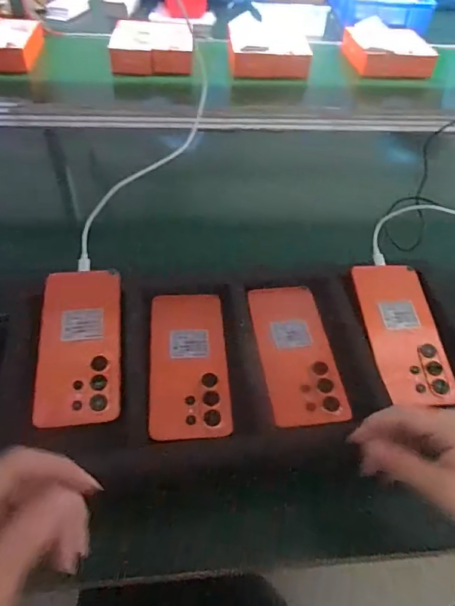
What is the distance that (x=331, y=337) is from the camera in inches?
19.33

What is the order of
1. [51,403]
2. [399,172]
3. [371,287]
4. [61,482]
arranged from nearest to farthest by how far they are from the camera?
[61,482], [51,403], [371,287], [399,172]

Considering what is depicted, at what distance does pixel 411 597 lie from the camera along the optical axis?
1039 millimetres

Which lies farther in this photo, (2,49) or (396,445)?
(2,49)

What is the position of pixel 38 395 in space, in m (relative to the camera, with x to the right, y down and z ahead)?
(-0.175, 0.086, 0.417)

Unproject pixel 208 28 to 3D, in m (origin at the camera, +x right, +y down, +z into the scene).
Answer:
(-0.058, -0.824, 1.351)

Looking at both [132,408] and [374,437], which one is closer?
[374,437]

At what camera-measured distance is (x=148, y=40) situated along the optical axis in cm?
106.4

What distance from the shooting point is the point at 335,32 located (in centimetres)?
147.6

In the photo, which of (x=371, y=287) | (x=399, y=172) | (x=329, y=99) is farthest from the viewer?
(x=329, y=99)

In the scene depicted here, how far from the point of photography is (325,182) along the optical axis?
1.070m

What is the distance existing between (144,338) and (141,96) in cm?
89.5

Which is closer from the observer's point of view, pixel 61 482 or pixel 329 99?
pixel 61 482

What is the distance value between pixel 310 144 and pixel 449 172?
0.323m

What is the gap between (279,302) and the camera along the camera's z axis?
1.669 ft

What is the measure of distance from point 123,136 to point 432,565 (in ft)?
4.989

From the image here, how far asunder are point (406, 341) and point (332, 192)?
667mm

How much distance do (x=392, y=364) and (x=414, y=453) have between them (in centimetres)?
13.9

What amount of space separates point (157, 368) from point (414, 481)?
9.73 inches

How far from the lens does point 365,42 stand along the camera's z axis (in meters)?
1.171

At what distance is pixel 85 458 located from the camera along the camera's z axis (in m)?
0.413

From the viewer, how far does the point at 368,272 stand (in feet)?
1.720

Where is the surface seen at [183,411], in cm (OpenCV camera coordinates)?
(-4.1, 10.2, 42.5)
